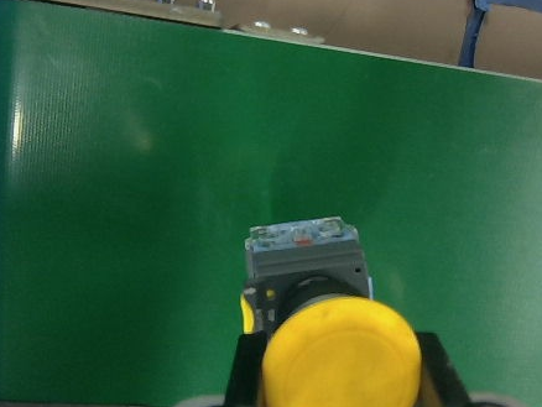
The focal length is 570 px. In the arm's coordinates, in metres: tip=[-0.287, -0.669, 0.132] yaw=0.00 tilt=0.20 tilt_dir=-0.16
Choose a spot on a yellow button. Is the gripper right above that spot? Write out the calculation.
Yellow button: at (342, 363)
Going straight down, the gripper lands at: (336, 369)
Offset right in the picture ≈ -0.006 m
Offset up in the picture ≈ 0.016 m
Picture right, in the arm's axes = (cos(yaw), sin(yaw)) = (cos(0.00), sin(0.00)) = (1.000, 0.000)
Picture up, in the arm's axes = (-sin(yaw), cos(yaw)) = (0.000, 1.000)
Move = offset right × picture right + offset up × picture up = -0.006 × (1.000, 0.000) + 0.016 × (0.000, 1.000) = (-0.006, 0.016) m
Goal = tip + move = (-0.287, -0.669) + (-0.006, 0.016) = (-0.293, -0.653) m
Distance to move = √((-0.006)² + 0.016²) = 0.017 m
Lined up (within 0.02 m)? 0.017 < 0.02, so yes
